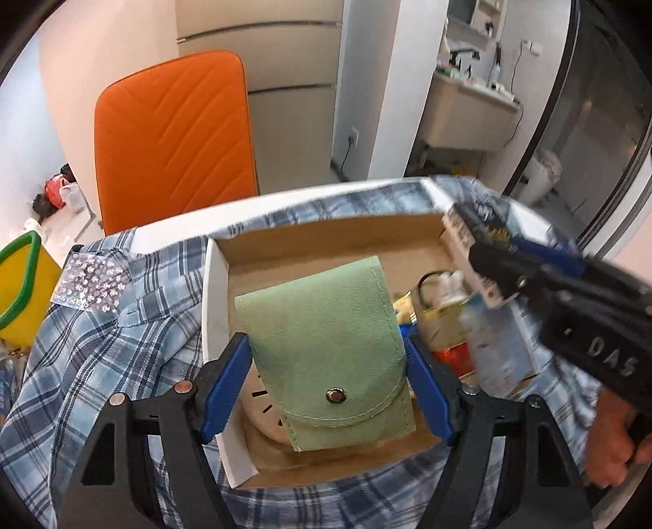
Can you tell how far the point at (349,434) is from the camera?

9.9 centimetres

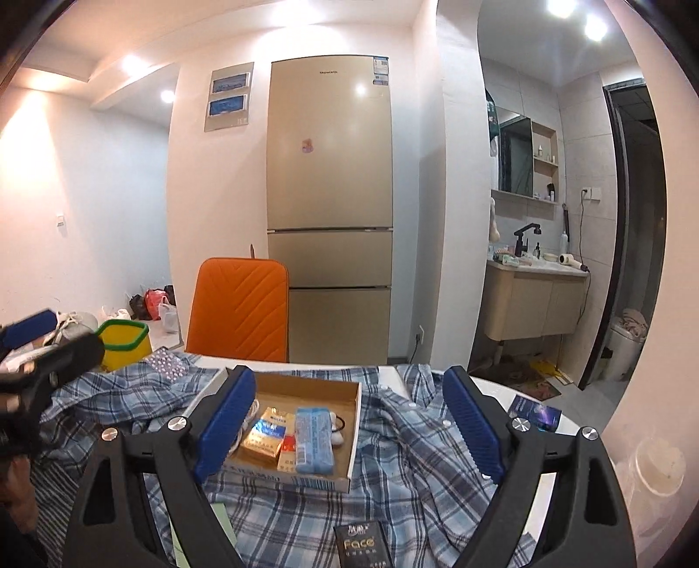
Can you tell how far the point at (333,215) is from the camera?

104.2 centimetres

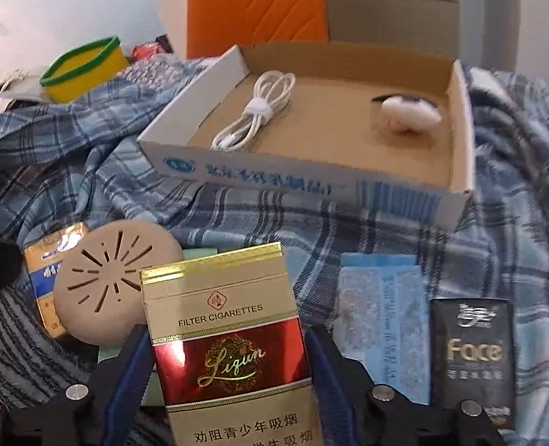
Can you tell how far the point at (380,231) is from the camera?

17.7 centimetres

